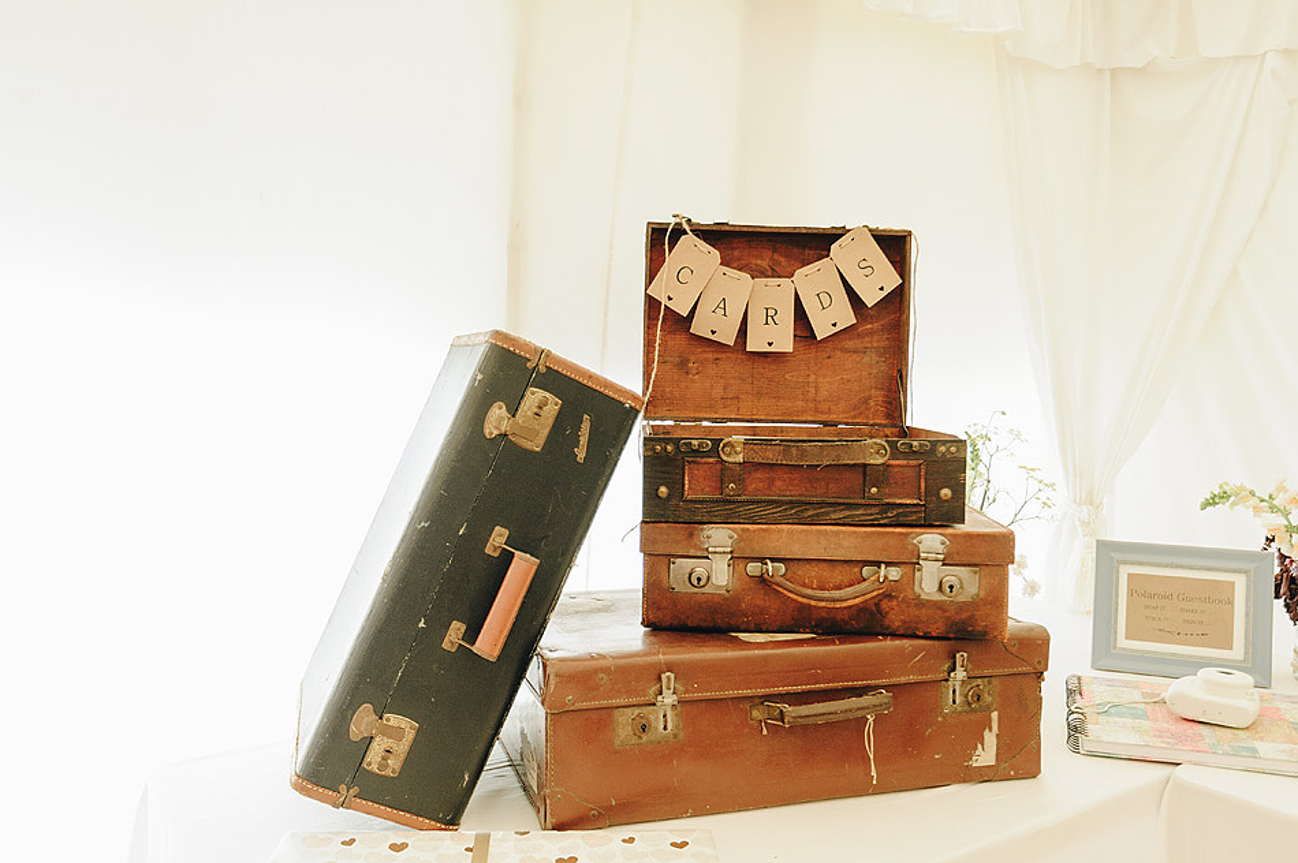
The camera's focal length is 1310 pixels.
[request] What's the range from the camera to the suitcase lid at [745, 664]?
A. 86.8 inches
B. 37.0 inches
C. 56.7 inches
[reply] C.
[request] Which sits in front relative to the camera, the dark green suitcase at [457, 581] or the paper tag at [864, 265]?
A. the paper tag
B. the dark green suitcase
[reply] B.
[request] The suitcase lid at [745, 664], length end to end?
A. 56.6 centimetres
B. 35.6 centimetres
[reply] A.
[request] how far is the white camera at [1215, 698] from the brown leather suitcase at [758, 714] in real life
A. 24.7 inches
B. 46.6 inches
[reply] A.
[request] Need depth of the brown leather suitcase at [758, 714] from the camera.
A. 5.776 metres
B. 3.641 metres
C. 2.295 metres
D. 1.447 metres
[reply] D.
